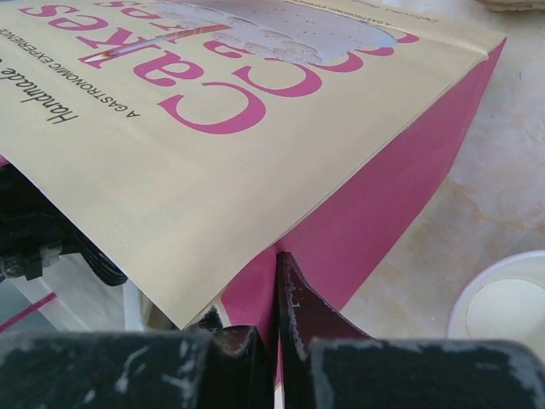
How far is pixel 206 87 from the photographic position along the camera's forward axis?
0.555 ft

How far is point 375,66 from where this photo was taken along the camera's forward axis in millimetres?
197

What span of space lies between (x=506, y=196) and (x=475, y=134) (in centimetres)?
5.8

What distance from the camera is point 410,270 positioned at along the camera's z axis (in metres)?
0.315

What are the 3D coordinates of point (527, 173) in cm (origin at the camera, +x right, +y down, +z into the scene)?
(20.2, -2.4, 29.0)

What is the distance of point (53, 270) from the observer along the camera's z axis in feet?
1.553

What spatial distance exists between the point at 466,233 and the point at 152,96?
26.1 cm

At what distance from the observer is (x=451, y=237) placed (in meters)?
0.306

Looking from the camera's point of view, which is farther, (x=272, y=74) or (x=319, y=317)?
(x=272, y=74)

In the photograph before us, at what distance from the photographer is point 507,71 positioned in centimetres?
30.7

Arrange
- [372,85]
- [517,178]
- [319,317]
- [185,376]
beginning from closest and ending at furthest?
[185,376], [319,317], [372,85], [517,178]

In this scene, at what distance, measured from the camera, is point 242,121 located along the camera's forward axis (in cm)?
14.9

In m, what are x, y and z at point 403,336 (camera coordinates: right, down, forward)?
(0.109, 0.110, 0.310)

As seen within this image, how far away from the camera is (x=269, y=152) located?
13.7 centimetres

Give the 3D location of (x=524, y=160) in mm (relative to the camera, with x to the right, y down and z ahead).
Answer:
(201, -35, 293)

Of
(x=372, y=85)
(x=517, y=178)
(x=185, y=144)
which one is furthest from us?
(x=517, y=178)

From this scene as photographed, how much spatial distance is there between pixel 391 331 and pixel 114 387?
0.318m

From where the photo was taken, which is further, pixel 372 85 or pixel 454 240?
pixel 454 240

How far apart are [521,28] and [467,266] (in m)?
0.204

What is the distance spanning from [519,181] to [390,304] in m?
0.143

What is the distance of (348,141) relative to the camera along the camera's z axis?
14.9cm

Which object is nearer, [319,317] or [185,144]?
[319,317]

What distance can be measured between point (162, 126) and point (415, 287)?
25.2 centimetres
